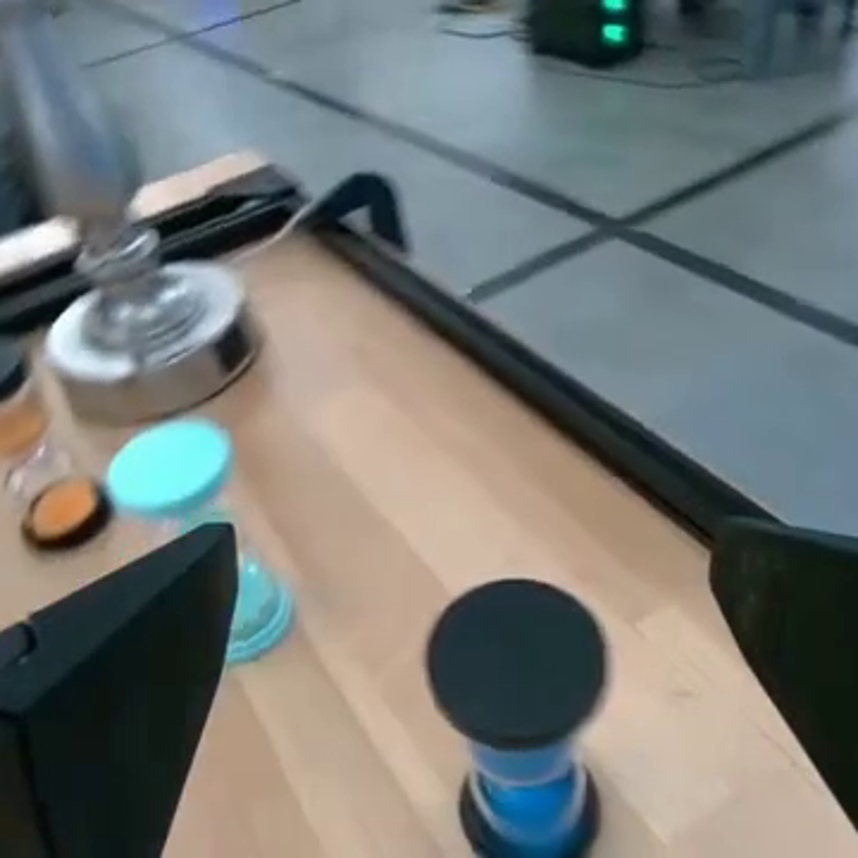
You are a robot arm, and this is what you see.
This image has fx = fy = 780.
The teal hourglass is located eight inches from the end effector's fingertips.
